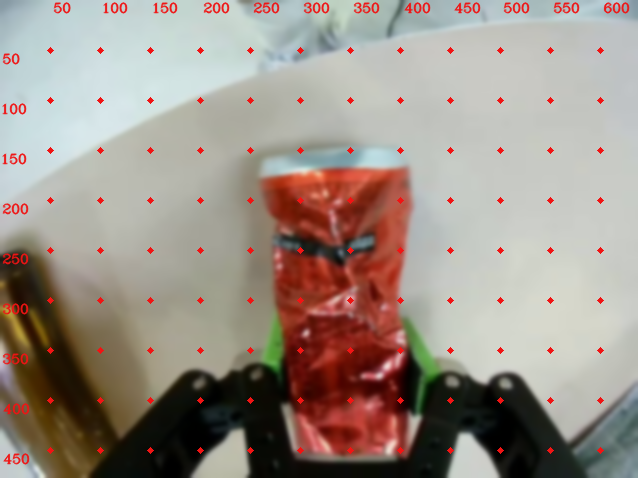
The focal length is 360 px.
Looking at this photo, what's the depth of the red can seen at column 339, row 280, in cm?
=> 11.1
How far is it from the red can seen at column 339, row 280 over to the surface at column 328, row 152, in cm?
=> 4.1
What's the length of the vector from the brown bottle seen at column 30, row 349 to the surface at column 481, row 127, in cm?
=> 22.2
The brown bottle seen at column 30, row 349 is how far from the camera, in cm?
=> 11.3
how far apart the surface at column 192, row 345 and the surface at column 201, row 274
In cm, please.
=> 3.4
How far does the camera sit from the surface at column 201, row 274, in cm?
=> 14.5
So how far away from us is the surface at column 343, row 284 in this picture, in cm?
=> 11.1
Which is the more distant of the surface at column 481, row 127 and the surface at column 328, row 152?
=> surface at column 481, row 127
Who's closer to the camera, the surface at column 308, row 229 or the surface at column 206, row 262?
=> surface at column 308, row 229
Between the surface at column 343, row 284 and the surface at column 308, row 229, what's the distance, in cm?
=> 2.0
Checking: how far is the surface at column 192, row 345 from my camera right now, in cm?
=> 15.1
